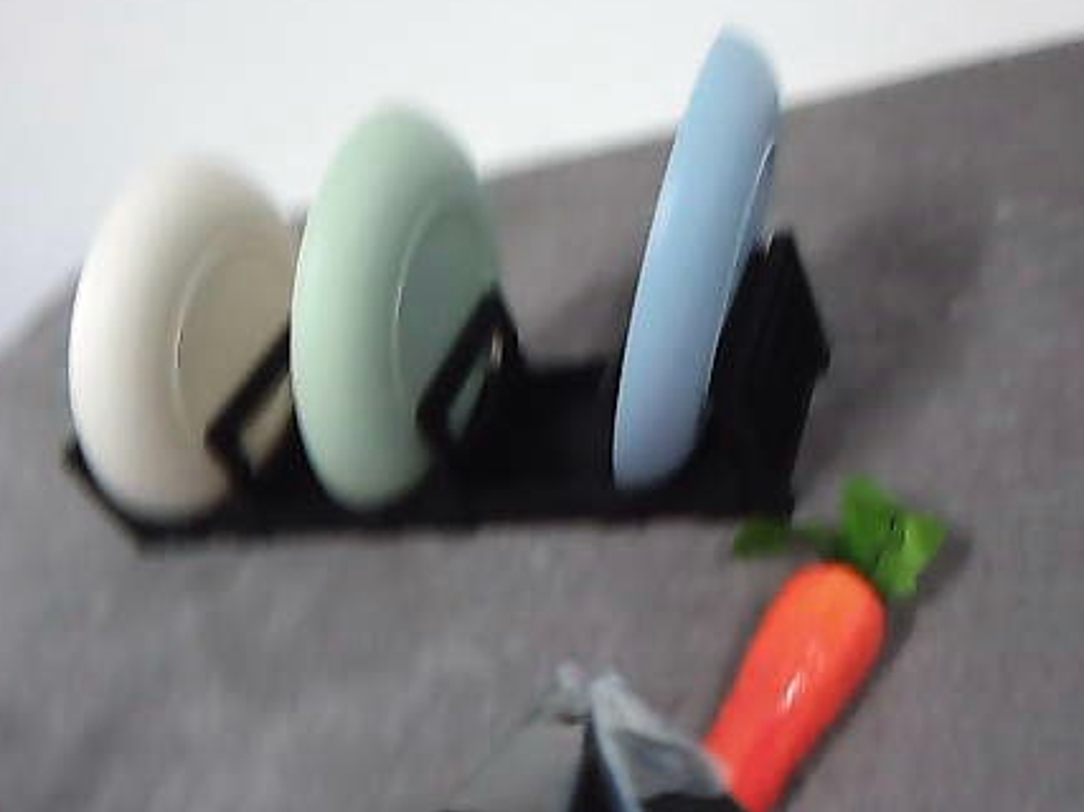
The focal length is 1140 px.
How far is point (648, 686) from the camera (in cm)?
46.5
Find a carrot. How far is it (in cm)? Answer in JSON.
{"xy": [821, 630], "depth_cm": 40.9}
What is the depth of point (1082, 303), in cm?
53.0
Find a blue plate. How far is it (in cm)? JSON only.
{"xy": [719, 166], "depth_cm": 40.0}
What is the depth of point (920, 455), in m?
0.501
